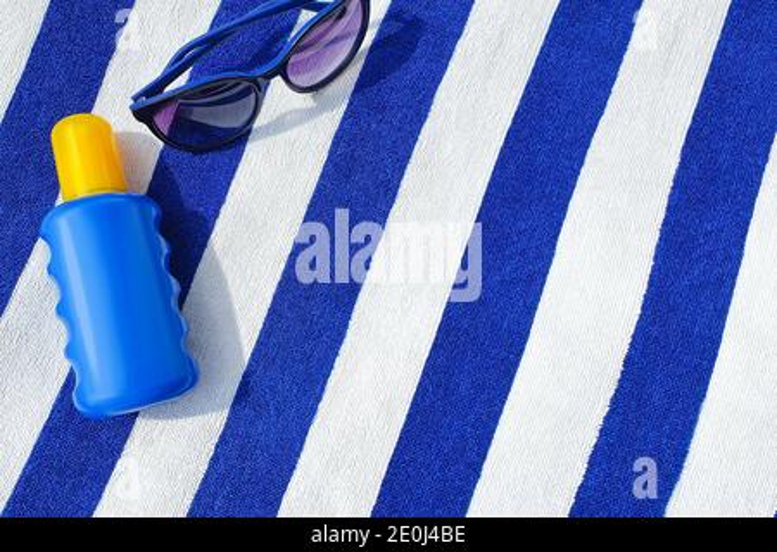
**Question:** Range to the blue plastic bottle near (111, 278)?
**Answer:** About 82.2 centimetres

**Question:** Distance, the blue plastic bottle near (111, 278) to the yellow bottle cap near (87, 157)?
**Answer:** About 7.0 centimetres

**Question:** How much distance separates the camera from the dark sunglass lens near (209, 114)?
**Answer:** About 86.1 centimetres

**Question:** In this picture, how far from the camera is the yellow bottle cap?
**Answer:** About 82.5 centimetres

